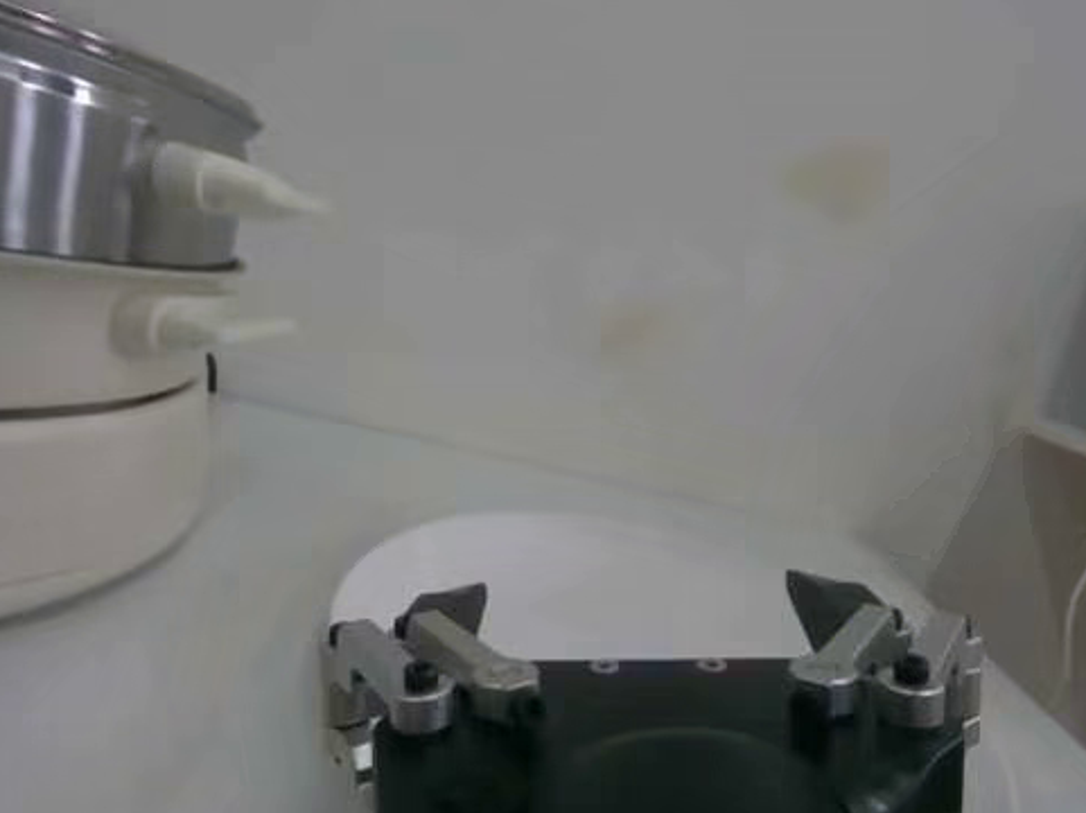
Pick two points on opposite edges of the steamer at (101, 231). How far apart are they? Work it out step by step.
True size ≈ 21.9 cm
Edge pixels: (101, 39), (101, 586)
Apparent size = 586 - 39 = 547 px
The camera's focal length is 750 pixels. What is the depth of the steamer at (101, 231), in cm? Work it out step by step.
Distance = focal length · true size / apparent size = 750 · 21.9 / 547 = 30.0 cm
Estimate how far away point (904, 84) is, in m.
0.680
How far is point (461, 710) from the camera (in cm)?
14.7
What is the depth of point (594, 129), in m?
0.668
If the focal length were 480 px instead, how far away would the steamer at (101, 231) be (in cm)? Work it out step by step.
Distance = focal length · true size / apparent size = 480 · 21.9 / 547 = 19.2 cm
